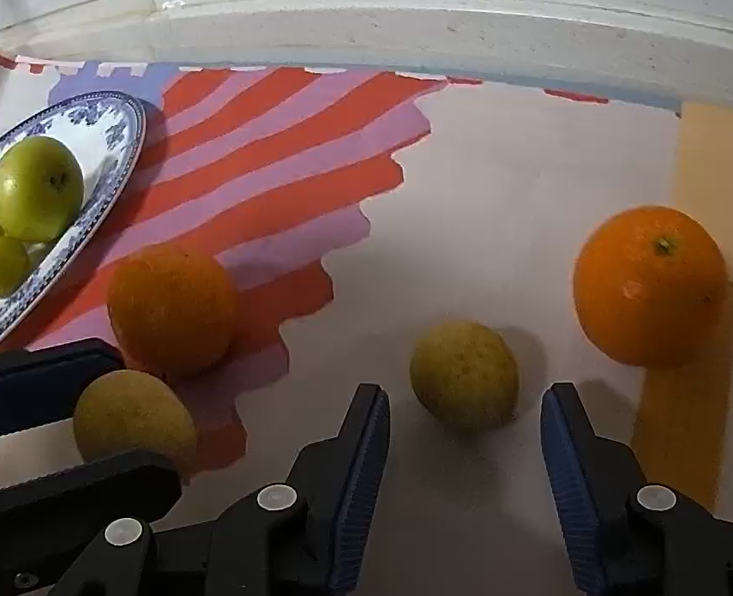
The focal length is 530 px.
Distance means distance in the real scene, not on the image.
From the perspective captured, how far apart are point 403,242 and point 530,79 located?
3.55 inches

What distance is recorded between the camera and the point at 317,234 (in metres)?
0.183

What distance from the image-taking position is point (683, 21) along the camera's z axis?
14.8 cm

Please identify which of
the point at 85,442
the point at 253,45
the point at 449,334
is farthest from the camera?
the point at 253,45

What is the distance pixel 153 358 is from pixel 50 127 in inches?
9.86

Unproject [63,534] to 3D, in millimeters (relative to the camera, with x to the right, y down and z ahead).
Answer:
(-57, 43, 79)

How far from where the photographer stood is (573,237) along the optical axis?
155mm

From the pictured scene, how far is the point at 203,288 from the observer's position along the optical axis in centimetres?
14.2

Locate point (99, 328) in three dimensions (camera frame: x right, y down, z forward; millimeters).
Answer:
(-102, 13, 182)

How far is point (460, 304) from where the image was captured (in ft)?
0.498

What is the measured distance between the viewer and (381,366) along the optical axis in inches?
5.76

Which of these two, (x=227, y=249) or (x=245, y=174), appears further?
(x=245, y=174)

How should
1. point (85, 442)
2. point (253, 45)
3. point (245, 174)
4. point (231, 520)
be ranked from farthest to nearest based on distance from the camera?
point (253, 45) > point (245, 174) > point (85, 442) > point (231, 520)

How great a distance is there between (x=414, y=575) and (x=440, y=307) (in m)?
0.076

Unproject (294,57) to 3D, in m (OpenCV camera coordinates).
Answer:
(-0.040, -0.119, 0.246)

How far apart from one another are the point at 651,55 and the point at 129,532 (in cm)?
20.8

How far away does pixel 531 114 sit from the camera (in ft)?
0.612

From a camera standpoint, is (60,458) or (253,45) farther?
(253,45)

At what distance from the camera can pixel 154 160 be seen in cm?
24.2

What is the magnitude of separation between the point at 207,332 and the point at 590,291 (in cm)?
10.2

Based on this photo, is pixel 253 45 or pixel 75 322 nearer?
pixel 75 322

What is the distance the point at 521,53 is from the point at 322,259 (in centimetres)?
11.3

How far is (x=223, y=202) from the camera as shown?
0.207 metres
